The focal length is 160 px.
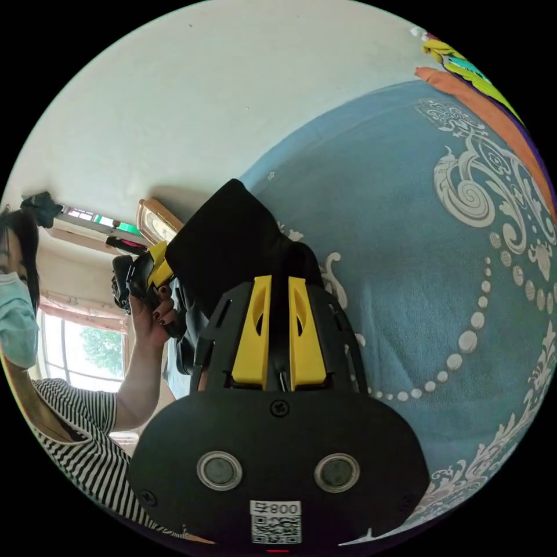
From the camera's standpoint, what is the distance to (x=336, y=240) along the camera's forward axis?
21.4 centimetres

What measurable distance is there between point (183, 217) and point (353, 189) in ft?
3.007

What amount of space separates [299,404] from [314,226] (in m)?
0.241

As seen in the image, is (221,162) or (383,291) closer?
(383,291)

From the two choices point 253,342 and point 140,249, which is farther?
point 140,249

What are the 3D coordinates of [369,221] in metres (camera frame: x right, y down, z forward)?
(0.114, -0.079, 0.182)

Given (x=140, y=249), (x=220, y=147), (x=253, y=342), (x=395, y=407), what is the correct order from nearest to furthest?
(x=253, y=342)
(x=395, y=407)
(x=220, y=147)
(x=140, y=249)

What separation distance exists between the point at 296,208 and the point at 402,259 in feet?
0.660

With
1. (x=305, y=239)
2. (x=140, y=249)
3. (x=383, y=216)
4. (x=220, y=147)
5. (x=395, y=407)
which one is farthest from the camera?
(x=140, y=249)

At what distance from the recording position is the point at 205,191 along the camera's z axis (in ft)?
1.998

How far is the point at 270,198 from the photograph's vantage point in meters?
0.341

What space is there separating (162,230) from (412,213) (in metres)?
1.075

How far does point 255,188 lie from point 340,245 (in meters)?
0.322

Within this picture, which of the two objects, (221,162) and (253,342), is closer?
(253,342)

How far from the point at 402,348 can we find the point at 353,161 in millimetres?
277

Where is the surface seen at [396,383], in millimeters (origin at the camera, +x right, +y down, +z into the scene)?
(122, 105, 126)

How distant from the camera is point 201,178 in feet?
1.755

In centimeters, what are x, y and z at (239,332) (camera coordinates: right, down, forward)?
(-2.0, 2.4, 7.6)

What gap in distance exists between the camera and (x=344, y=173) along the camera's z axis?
0.706 feet

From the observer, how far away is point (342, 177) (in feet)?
0.714

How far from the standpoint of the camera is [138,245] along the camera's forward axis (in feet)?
3.023

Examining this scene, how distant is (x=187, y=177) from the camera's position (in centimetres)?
52.0

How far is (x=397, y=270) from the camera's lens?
0.152 metres
